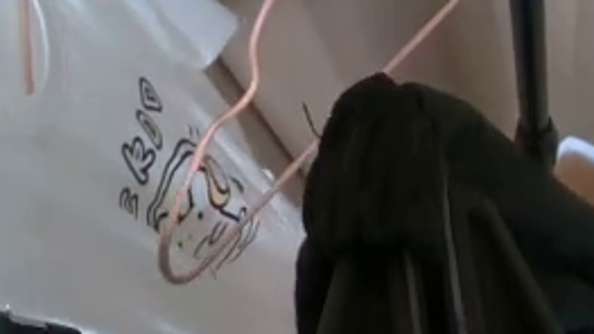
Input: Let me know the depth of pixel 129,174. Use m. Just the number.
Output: 0.627
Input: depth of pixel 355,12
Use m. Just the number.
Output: 1.033
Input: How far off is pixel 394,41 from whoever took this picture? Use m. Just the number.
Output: 1.094
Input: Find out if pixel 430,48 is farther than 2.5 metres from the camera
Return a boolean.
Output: False
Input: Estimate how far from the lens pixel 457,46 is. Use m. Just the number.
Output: 1.099
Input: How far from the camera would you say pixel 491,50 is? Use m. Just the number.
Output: 1.100
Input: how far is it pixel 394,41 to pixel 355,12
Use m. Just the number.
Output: 0.092
